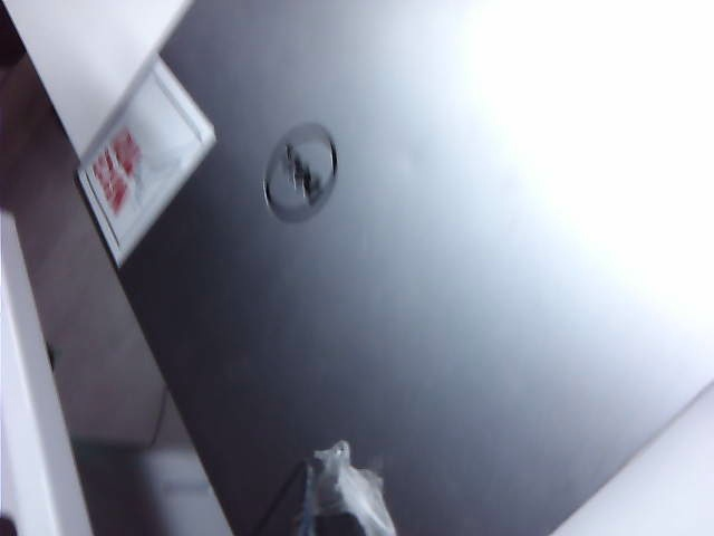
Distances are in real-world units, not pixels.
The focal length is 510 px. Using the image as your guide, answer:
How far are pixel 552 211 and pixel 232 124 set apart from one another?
0.605ft

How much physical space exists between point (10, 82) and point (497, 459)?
7.017 ft

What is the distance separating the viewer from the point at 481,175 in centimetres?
20.2

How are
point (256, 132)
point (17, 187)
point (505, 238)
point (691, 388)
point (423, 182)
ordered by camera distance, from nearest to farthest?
1. point (691, 388)
2. point (505, 238)
3. point (423, 182)
4. point (256, 132)
5. point (17, 187)

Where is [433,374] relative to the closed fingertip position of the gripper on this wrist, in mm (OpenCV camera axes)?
(35, 4, 96)

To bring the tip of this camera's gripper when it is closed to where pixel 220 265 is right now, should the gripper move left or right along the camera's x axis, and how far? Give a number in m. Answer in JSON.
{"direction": "left", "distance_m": 0.066}

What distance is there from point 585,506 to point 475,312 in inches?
2.78

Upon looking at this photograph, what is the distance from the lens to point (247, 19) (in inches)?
11.67

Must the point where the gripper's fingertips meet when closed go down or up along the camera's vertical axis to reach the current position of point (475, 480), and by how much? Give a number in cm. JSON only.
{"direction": "down", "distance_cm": 3.6}

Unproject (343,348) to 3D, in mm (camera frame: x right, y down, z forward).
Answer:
(-9, 35, 216)

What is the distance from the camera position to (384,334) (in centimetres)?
20.7

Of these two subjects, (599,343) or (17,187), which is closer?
(599,343)

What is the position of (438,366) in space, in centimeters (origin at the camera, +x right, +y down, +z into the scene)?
(2.9, 3.8, 19.2)

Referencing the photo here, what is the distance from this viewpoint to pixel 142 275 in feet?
0.962

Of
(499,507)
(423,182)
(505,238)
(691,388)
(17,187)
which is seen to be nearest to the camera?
(691,388)

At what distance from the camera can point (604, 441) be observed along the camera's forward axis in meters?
0.158

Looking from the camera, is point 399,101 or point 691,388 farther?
point 399,101

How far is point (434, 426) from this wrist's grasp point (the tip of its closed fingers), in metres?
0.100

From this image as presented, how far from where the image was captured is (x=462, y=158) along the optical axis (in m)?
0.208

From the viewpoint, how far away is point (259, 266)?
0.252 m

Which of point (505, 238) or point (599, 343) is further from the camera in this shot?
point (505, 238)

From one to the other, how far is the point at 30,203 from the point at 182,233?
6.206 feet

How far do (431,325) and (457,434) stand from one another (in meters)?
0.041

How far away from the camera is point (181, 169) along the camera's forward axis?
0.959 feet

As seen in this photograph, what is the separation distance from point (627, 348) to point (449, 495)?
0.078 meters

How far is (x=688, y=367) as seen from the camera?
0.150 m

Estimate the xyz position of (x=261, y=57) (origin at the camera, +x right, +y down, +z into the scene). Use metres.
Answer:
(-0.057, -0.116, 0.284)
